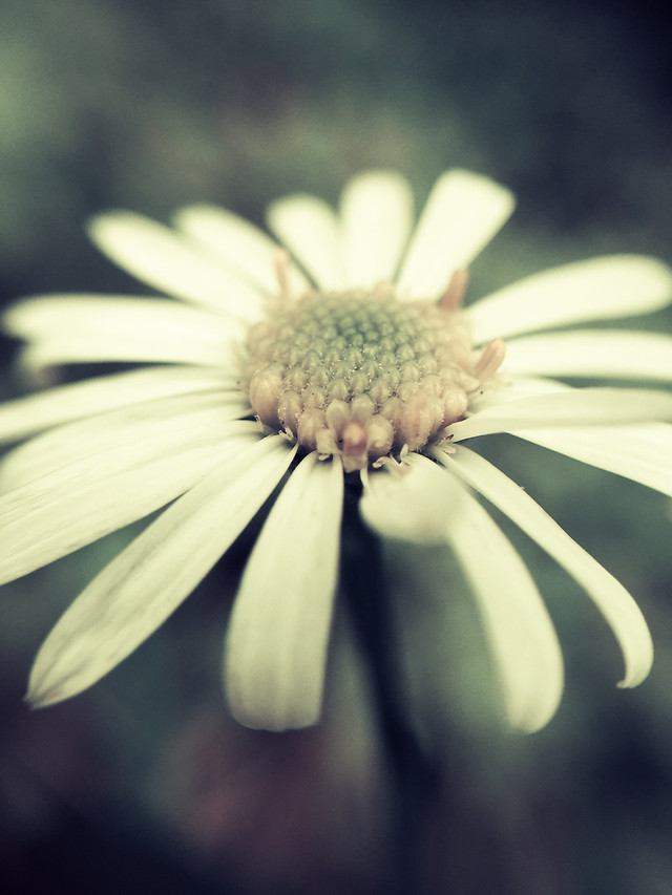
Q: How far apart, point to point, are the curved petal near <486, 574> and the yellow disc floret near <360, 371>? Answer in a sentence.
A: The vector from the curved petal near <486, 574> to the yellow disc floret near <360, 371> has a length of 13 mm.
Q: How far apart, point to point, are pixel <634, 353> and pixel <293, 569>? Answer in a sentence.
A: The vector from pixel <634, 353> to pixel <293, 569> has a length of 23 mm.
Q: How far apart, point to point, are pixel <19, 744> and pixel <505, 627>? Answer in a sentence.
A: The vector from pixel <19, 744> to pixel <505, 627> has a length of 40 mm.
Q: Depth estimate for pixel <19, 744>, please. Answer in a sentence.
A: Relative to the camera, pixel <19, 744> sits at a depth of 59 mm.
